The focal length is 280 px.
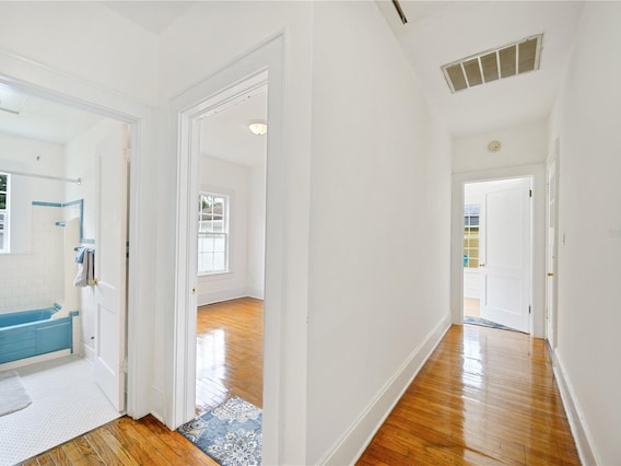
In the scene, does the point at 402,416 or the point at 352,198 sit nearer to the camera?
the point at 352,198

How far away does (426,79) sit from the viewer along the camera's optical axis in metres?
2.77

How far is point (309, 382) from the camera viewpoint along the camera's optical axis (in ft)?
4.24

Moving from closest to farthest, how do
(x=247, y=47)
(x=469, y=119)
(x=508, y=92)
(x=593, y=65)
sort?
(x=247, y=47) → (x=593, y=65) → (x=508, y=92) → (x=469, y=119)

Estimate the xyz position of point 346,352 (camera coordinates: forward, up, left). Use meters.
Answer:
(1.57, -0.66, -0.19)

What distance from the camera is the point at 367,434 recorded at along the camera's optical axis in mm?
1778

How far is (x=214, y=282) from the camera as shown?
215 inches

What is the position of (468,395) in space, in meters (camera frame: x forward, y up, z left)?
(2.37, -1.34, -1.29)

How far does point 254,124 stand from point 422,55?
204 centimetres

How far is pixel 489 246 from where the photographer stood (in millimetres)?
4539

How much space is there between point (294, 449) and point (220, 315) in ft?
12.0

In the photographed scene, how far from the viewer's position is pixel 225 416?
2.00m

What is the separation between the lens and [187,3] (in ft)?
5.73

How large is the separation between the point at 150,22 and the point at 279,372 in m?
2.36

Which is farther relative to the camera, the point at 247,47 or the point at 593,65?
the point at 593,65

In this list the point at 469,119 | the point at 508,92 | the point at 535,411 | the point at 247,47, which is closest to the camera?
the point at 247,47

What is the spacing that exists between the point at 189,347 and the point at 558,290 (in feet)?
10.8

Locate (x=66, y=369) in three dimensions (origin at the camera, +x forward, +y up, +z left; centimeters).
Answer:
(268, -136, 245)

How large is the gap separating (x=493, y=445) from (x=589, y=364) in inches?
29.4

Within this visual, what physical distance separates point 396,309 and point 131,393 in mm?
2040

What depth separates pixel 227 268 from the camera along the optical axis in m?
5.78

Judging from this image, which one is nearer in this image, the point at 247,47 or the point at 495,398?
the point at 247,47

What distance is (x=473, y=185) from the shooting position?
5808mm
